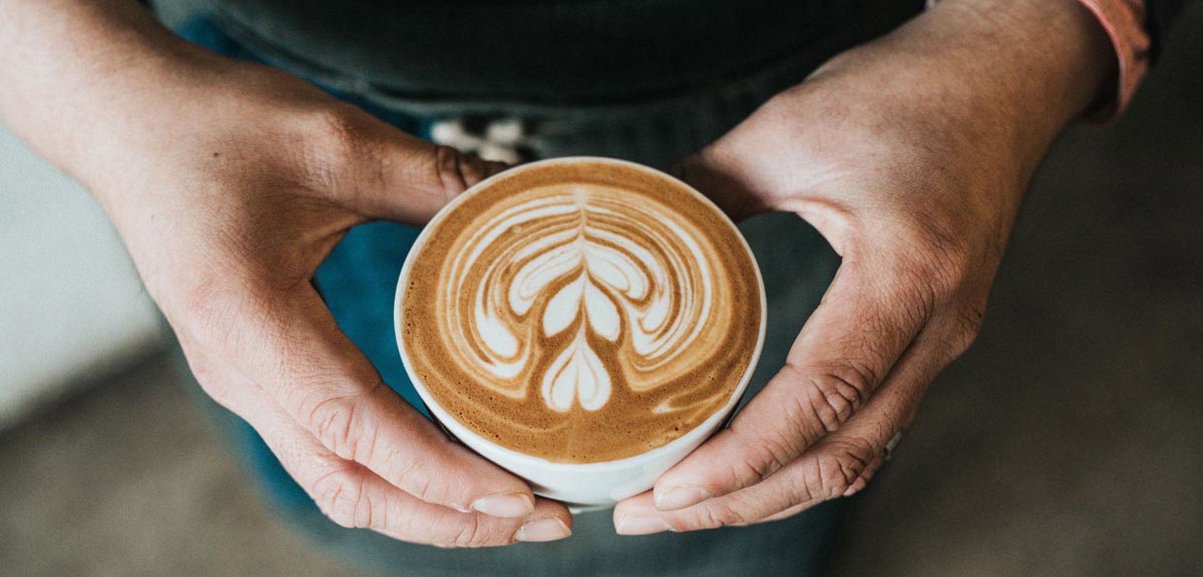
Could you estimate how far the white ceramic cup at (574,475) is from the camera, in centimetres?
32.8 centimetres

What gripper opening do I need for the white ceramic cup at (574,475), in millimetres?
89 millimetres

